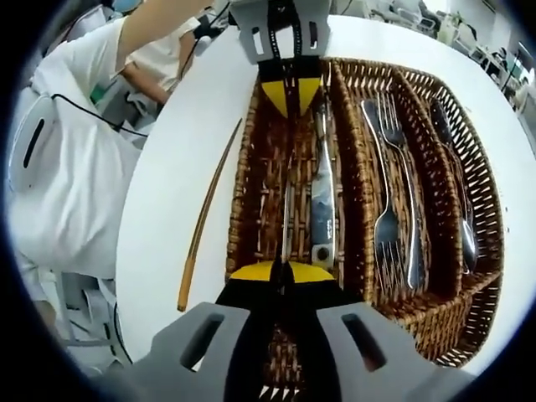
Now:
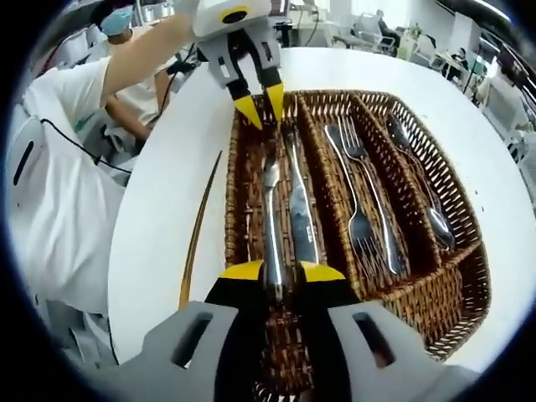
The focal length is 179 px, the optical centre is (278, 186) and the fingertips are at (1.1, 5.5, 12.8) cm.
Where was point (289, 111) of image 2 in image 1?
[322, 79]
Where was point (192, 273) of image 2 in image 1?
[198, 254]
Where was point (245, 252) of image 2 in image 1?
[255, 239]
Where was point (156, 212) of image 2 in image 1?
[167, 184]
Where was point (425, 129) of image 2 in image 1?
[470, 125]
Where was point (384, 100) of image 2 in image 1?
[429, 82]
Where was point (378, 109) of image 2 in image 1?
[421, 92]
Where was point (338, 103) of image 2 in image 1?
[378, 77]
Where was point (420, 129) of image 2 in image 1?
[466, 124]
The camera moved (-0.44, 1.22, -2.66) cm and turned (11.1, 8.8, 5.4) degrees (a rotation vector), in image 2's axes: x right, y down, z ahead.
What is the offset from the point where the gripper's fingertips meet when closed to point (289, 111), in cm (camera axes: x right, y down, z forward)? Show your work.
Same point in image 1: (322, 79)
Lens distortion: too large to triangulate
Depth ≈ 24.0 cm
Right of the camera ≈ 1.6 cm
Down from the camera ≈ -10.8 cm
From the fingertips = (right, down, depth) - fingertips = (1.6, -10.8, 24.0) - (1.1, 5.5, 12.8) = (0.5, -16.3, 11.2) cm
If I closed now, would that point be between the fingertips? no
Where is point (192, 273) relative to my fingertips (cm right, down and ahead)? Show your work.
Same point in image 1: (198, 254)
Lens distortion: too large to triangulate
Depth ≈ 15.2 cm
Right of the camera ≈ -8.8 cm
Down from the camera ≈ 8.9 cm
From the fingertips = (right, down, depth) - fingertips = (-8.8, 8.9, 15.2) - (1.1, 5.5, 12.8) = (-9.9, 3.4, 2.4) cm
If I closed now, would that point be between the fingertips? no
